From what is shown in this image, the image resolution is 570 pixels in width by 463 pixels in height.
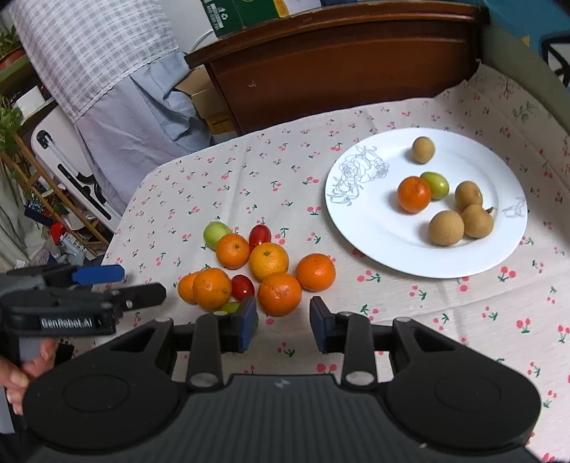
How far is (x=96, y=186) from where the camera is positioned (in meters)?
0.728

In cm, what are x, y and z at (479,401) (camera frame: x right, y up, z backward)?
(4.5, -3.7, -3.9)

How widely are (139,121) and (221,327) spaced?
634 mm

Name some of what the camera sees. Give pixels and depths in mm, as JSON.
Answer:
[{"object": "white plate", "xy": [378, 246], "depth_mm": 200}]

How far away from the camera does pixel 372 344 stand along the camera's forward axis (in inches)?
2.88

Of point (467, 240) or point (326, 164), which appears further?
point (326, 164)

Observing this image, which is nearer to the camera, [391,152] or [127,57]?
[391,152]

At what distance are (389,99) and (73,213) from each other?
1.064 metres

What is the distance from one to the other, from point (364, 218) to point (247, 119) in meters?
0.340

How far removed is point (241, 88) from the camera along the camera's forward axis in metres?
0.405

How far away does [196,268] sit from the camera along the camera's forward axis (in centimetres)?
26.3

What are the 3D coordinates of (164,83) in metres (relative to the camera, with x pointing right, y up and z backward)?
(-0.289, 0.386, -0.527)

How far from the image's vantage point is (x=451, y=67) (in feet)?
0.922

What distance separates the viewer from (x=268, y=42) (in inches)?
12.85

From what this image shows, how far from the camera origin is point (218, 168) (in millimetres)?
373

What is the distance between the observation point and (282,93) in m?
0.401

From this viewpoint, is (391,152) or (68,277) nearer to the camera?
(68,277)

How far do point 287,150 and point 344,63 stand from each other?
0.574ft
